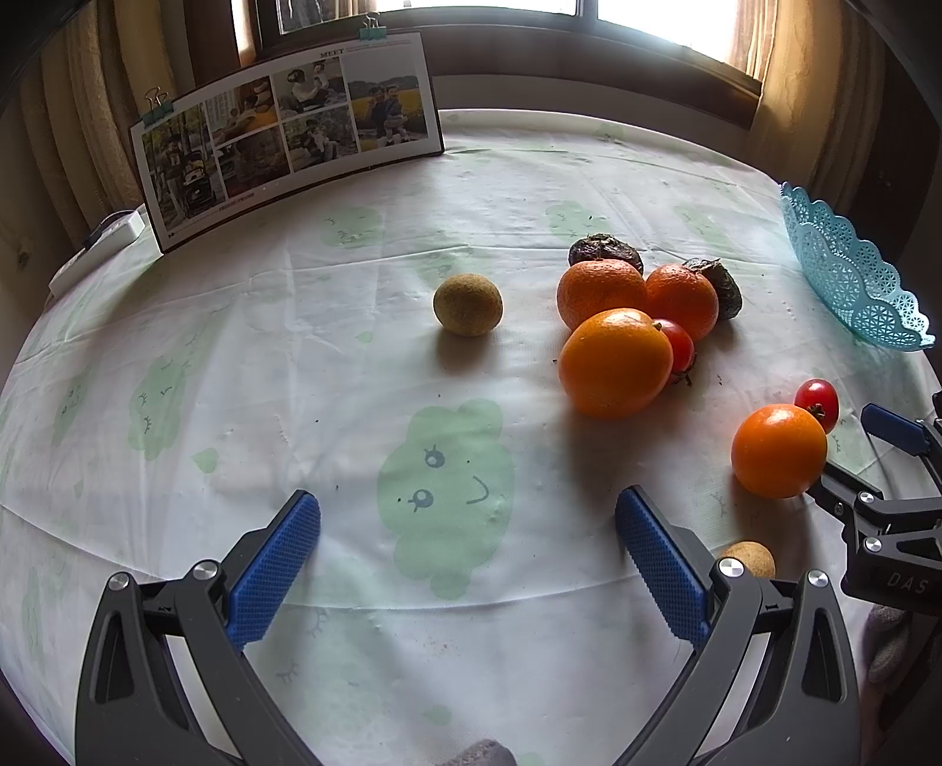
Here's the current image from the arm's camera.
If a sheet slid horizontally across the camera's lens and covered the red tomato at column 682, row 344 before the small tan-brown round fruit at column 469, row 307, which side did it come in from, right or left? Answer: Right
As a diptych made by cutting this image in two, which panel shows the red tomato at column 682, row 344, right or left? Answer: Right
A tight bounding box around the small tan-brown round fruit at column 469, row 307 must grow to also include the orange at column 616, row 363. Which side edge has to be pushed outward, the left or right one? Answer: Right
